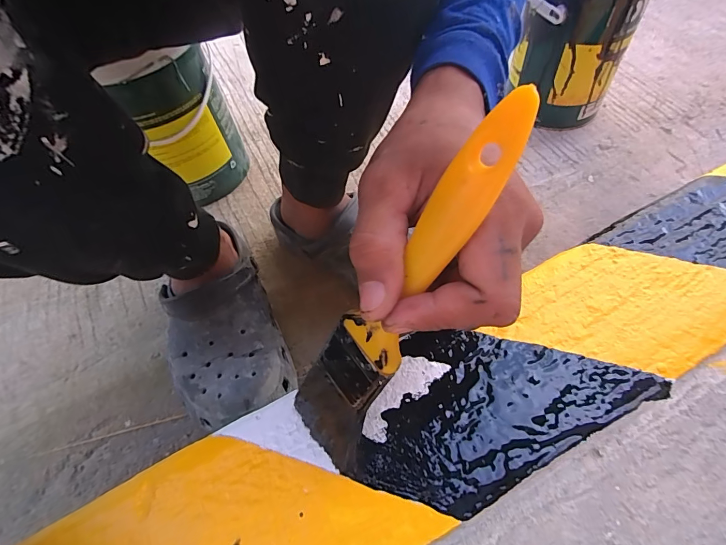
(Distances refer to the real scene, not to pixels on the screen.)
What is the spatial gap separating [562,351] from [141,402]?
0.435 m

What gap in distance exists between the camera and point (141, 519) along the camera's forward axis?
20.6cm

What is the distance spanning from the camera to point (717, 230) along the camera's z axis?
0.857 feet

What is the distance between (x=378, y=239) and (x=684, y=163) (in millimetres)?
672

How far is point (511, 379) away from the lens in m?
0.220

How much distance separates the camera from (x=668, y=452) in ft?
0.621

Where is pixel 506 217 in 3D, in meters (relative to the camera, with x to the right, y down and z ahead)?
(0.054, -0.020, 0.138)

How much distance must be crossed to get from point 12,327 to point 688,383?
693 mm

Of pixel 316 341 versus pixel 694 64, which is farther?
pixel 694 64

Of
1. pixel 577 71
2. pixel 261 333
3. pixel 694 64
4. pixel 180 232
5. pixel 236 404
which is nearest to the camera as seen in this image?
pixel 180 232

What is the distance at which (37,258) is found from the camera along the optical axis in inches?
8.31

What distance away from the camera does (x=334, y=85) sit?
0.840 ft

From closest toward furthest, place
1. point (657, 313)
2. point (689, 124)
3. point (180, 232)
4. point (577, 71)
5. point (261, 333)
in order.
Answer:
point (657, 313)
point (180, 232)
point (261, 333)
point (577, 71)
point (689, 124)

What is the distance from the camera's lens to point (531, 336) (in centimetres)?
23.3

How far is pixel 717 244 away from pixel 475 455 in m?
0.235

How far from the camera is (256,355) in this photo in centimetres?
40.8

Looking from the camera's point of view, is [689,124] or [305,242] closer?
[305,242]

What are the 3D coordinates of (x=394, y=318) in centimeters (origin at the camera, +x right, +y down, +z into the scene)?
(1.3, 1.8, 15.1)

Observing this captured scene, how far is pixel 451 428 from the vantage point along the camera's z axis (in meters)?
0.210

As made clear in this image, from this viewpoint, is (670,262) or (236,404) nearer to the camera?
(670,262)

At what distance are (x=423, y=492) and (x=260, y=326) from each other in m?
0.275

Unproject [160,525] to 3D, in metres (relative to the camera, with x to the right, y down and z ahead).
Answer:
(-0.101, 0.127, 0.203)

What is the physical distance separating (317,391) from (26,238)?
0.500 ft
